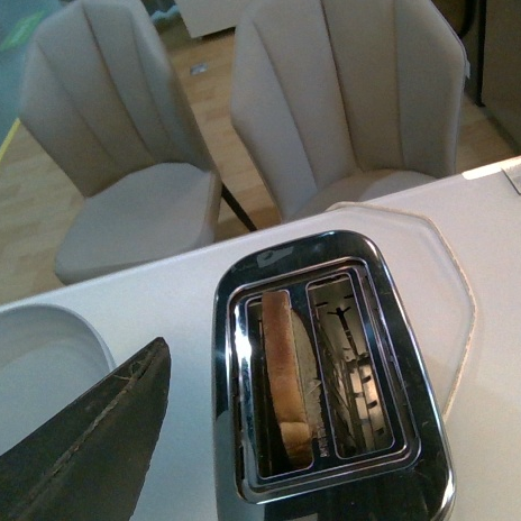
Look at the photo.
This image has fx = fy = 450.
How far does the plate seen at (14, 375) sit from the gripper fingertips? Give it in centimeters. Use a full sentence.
The distance separating the plate seen at (14, 375) from the fingertips is 32 centimeters.
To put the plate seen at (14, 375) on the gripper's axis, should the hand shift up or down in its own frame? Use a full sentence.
In the gripper's own frame, pointing straight at the plate seen at (14, 375) requires the gripper to move down.
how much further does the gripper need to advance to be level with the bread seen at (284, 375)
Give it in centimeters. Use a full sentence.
Only counting the approach direction, the bread seen at (284, 375) is forward of the fingertip plane by 14 centimeters.
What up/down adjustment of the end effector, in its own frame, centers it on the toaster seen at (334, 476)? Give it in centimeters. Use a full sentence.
The gripper's vertical error to the toaster seen at (334, 476), expressed in its own frame, is 19 centimeters down.
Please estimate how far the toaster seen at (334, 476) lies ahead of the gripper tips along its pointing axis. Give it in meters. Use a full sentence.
Along the tool axis, the toaster seen at (334, 476) sits beyond the tool tip by 0.10 meters.
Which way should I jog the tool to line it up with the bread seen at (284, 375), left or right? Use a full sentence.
Measured against the claw, the bread seen at (284, 375) lies left.
